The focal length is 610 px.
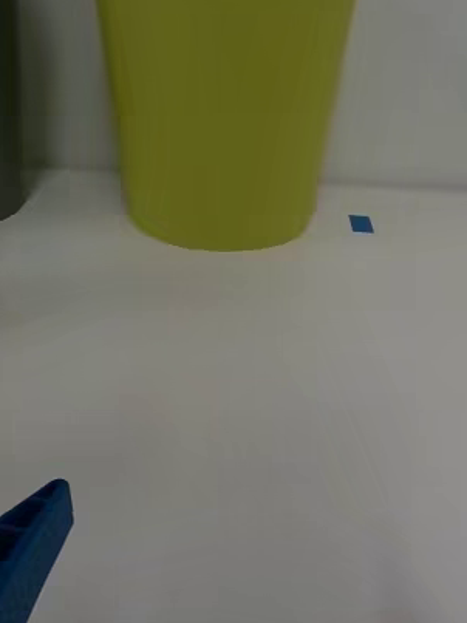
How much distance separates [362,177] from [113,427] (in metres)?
0.42

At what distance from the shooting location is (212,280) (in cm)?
42.8

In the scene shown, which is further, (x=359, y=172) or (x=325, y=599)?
(x=359, y=172)

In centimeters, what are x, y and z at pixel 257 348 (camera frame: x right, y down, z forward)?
(1.5, 2.2, 35.9)

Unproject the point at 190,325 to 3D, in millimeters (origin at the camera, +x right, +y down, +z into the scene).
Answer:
(-26, 9, 377)

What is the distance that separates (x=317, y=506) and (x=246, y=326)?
0.14 meters

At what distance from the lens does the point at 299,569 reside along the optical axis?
23.1cm

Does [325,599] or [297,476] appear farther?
[297,476]

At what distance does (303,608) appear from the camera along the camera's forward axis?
8.57 inches

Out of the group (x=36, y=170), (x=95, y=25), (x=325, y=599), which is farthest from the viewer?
(x=36, y=170)

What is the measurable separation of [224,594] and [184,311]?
0.658 feet

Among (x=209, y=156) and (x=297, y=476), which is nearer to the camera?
(x=297, y=476)

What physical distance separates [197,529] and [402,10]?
1.587ft

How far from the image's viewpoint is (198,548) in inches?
9.42

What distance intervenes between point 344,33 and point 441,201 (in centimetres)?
23.6

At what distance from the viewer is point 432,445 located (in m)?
0.29

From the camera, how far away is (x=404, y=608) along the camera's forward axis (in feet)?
0.71

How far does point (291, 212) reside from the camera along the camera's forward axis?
1.550 feet

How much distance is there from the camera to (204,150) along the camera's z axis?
422 mm

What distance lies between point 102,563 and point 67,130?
0.47 metres

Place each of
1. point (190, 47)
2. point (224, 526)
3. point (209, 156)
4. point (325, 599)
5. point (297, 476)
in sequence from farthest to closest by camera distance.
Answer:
1. point (209, 156)
2. point (190, 47)
3. point (297, 476)
4. point (224, 526)
5. point (325, 599)

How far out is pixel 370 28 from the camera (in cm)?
53.7

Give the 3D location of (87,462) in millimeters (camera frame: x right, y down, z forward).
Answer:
(-65, 68, 277)
